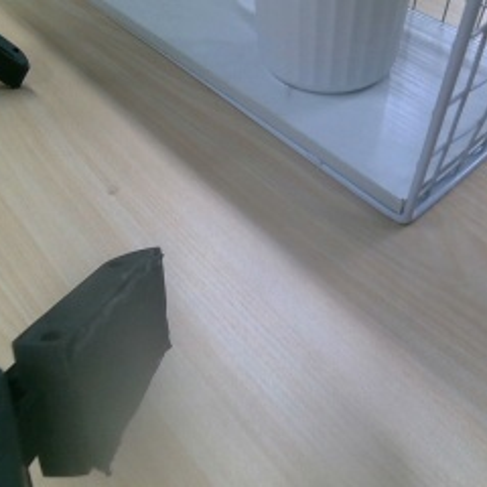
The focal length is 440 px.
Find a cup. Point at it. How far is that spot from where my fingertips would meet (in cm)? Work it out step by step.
Where the fingertips would meet: pixel (336, 268), depth ~ 11.2 cm
Cup: pixel (327, 39), depth ~ 21.8 cm
Forward = object depth - fingertip depth = 21.8 - 11.2 = 10.6 cm
Right of the fingertips ~ 0.4 cm
Down from the fingertips ~ -10.7 cm
Total distance = sqrt(forward**2 + right**2 + down**2) = sqrt(10.6**2 + 0.4**2 + (-10.7)**2) = 15.1 cm
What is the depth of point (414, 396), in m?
0.162
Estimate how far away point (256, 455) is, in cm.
15.0
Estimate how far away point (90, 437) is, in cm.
6.8
